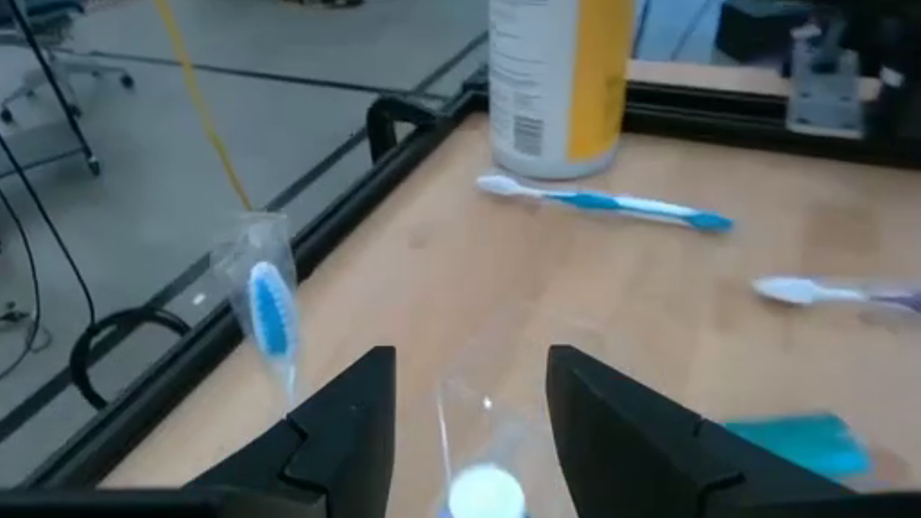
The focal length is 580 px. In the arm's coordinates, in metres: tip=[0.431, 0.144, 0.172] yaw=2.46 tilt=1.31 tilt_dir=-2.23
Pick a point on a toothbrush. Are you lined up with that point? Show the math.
Toothbrush: at (269, 293)
Spot straight below the gripper: below the image
Error right in the image ≈ -0.055 m
Error up in the image ≈ 0.057 m
Image right, in the arm's axes = (cos(yaw), sin(yaw)) = (cos(2.46), sin(2.46)) = (-0.777, 0.630)
Image up, in the arm's axes = (-sin(yaw), cos(yaw)) = (-0.630, -0.777)
Move = error right × image right + error up × image up = -0.055 × (-0.777, 0.630) + 0.057 × (-0.630, -0.777) = (0.007, -0.079) m
Goal = tip + move = (0.431, 0.144) + (0.007, -0.079) = (0.438, 0.065) m
Length of the move = √(0.007² + (-0.079)²) = 0.079 m
Lined up (within 0.02 m)? 0.079 ≥ 0.02, so no
